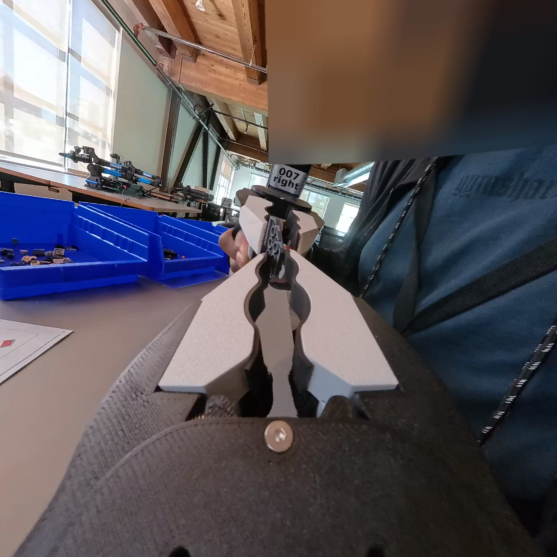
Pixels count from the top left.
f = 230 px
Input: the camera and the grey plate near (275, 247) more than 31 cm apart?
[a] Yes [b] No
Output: [b] No
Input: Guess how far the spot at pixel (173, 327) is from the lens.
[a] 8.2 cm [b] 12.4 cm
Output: [a] 8.2 cm
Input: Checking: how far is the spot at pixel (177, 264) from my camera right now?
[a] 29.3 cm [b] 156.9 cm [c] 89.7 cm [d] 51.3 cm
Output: [d] 51.3 cm
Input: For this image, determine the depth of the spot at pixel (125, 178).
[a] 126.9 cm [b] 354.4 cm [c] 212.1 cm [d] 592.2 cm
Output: [c] 212.1 cm
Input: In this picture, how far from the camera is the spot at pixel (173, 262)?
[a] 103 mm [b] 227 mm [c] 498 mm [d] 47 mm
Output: [c] 498 mm
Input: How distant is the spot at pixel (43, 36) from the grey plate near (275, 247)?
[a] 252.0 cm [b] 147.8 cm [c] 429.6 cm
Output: [c] 429.6 cm
